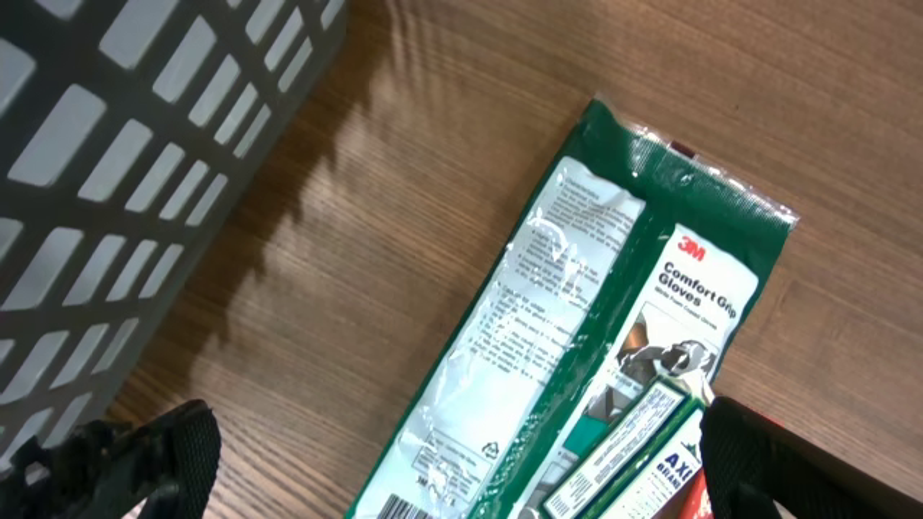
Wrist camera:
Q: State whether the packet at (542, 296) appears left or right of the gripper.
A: Right.
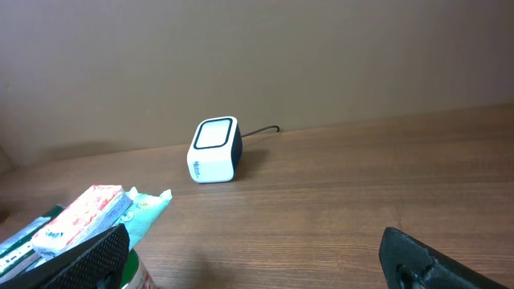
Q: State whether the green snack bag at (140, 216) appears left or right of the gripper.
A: Left.
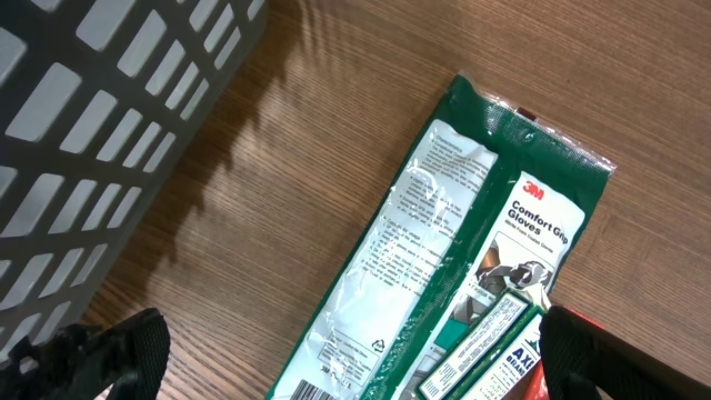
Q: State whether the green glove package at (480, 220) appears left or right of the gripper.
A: Right.
